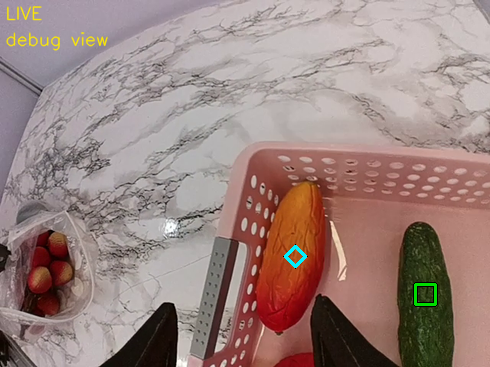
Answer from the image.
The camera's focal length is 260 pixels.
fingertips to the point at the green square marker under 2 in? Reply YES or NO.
NO
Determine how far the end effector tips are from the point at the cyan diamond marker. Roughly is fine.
around 3 in
